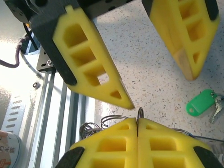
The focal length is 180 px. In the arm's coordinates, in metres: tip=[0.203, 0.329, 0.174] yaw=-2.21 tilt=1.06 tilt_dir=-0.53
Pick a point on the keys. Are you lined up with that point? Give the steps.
Keys: at (202, 103)
Where the gripper would land if lowered straight down: (162, 158)
Offset right in the image: about 0.062 m
Offset up in the image: about 0.066 m
Image right, in the arm's axes = (cos(yaw), sin(yaw)) = (cos(-2.21), sin(-2.21)) = (-0.597, -0.803)
Image up, in the arm's axes = (-sin(yaw), cos(yaw)) = (0.803, -0.597)
Move = offset right * image right + offset up * image up = 0.062 * (-0.597, -0.803) + 0.066 * (0.803, -0.597) = (0.016, -0.089) m
Goal = tip + move = (0.203, 0.329) + (0.016, -0.089) = (0.219, 0.240) m
Length of the move = sqrt(0.016^2 + (-0.089)^2) = 0.090 m
Lined up (within 0.02 m)? 0.090 >= 0.02, so no
